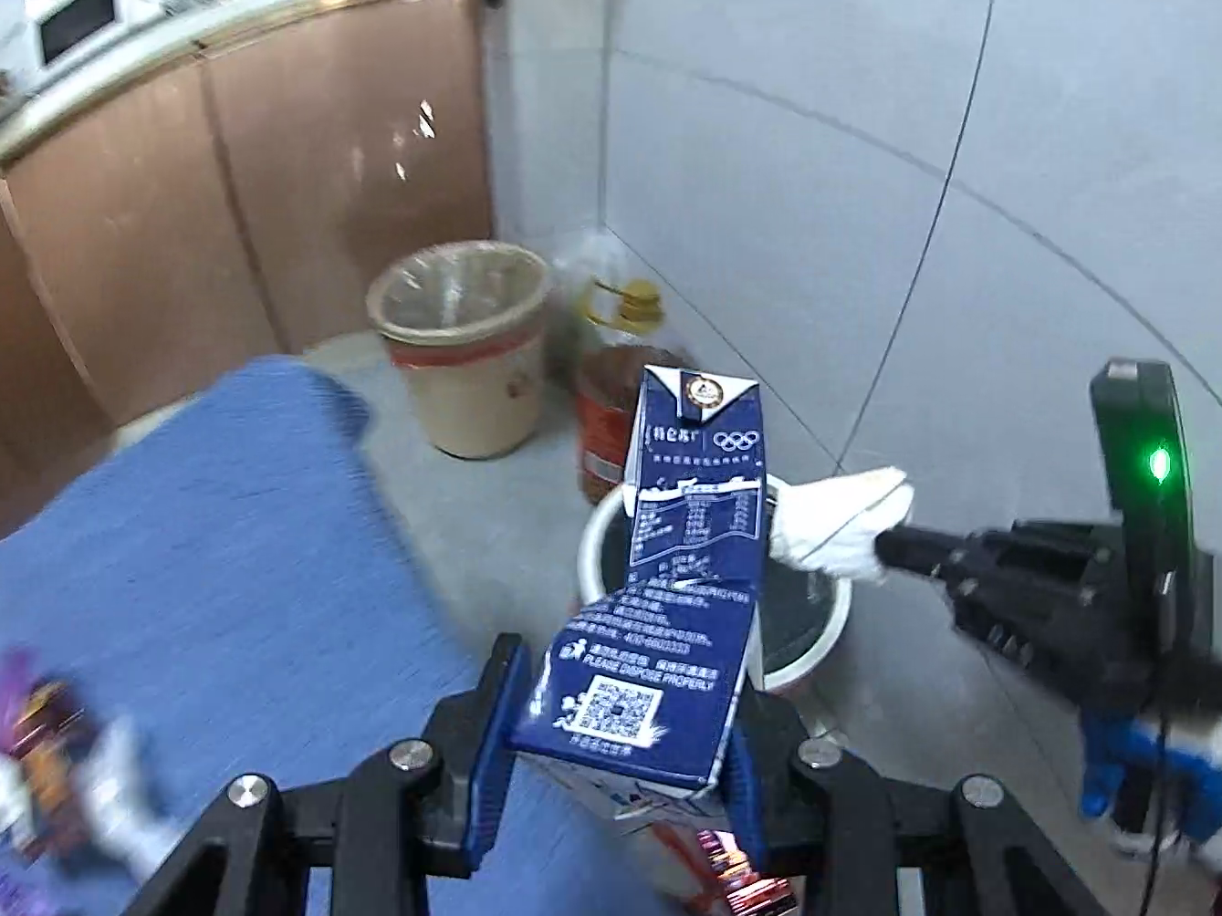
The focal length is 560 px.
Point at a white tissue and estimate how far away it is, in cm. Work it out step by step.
Location: (830, 523)
Edge pixels: (834, 576), (847, 475)
Size in pixels = √((847 - 834)² + (576 - 475)²) = 102 px
True size ≈ 5.0 cm
Depth = focal length · true size / size in pixels = 560 · 5.0 / 102 = 27.5 cm
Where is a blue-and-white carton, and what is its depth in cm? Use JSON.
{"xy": [626, 716], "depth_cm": 9.6}
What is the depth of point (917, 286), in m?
0.362
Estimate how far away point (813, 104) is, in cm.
36.9
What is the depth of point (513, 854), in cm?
17.5
